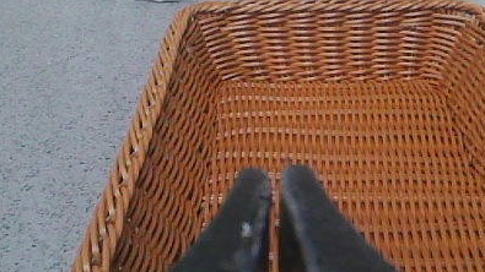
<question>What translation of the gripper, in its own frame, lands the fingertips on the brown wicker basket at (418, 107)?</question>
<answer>Right: 4.3 inches / down: 4.2 inches / forward: 11.7 inches.</answer>
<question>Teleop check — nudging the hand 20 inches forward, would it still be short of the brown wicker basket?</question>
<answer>No.</answer>
